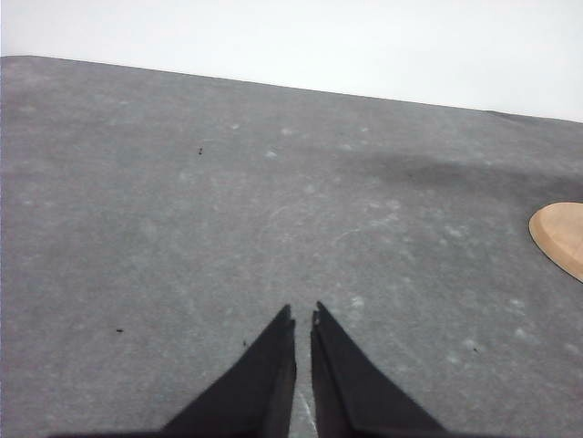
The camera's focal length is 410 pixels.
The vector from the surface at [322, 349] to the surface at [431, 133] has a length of 0.561 meters.
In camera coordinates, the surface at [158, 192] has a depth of 0.374 meters.
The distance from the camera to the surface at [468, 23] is 0.656 meters.
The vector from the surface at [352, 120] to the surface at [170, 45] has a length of 0.311 meters.
